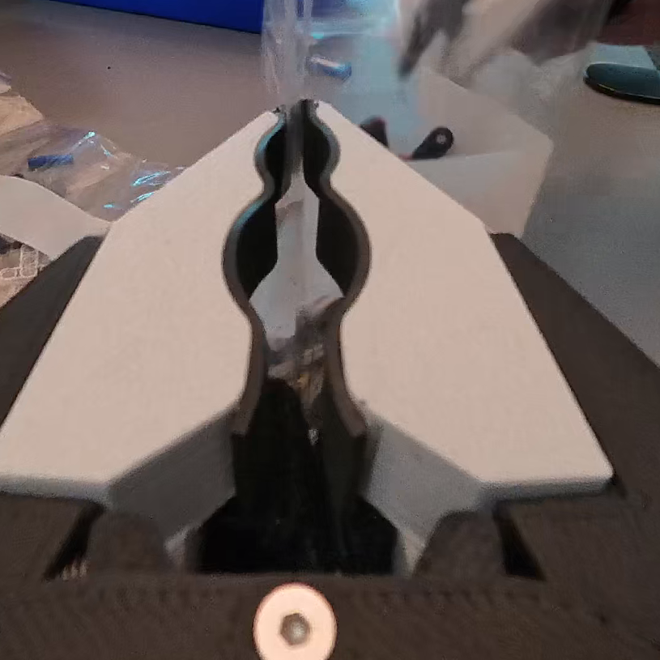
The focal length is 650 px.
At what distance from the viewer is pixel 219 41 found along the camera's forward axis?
49.0 centimetres

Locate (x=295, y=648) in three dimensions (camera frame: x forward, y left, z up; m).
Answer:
(0.059, 0.003, -0.024)

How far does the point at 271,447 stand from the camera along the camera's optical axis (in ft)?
0.731

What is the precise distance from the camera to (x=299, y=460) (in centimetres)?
22.3

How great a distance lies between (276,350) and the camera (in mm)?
189

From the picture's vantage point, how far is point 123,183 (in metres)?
0.340

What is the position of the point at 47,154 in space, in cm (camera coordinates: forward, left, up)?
(35.0, 16.1, 10.2)

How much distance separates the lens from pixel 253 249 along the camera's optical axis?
0.332ft

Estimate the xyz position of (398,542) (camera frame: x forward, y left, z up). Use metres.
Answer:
(0.216, -0.020, -0.058)

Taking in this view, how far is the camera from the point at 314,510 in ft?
0.721

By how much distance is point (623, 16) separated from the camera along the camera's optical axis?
11.38 inches

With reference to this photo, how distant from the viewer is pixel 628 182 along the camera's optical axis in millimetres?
394
